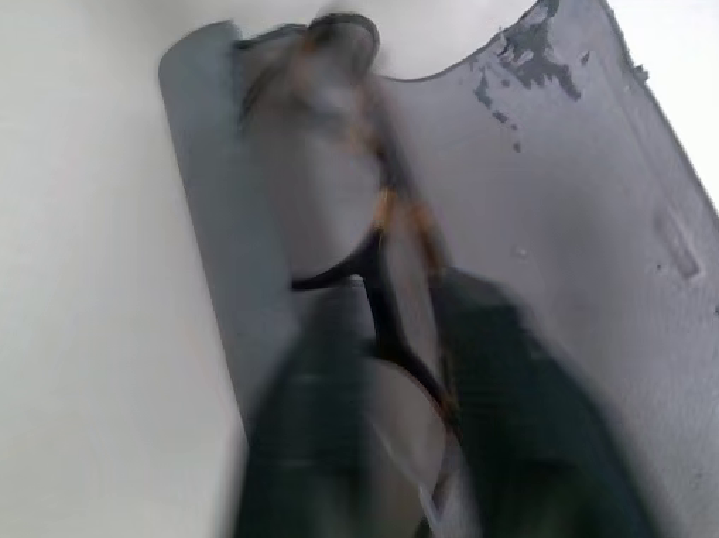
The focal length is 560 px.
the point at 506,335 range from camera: 7.6 cm
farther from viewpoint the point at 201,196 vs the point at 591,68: the point at 591,68
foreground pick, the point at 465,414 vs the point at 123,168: the point at 465,414
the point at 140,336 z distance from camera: 12.4 cm
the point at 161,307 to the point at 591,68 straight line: 14.2 cm
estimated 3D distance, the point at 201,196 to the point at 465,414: 8.4 cm
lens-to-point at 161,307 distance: 12.7 cm
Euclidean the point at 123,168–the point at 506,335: 10.5 cm
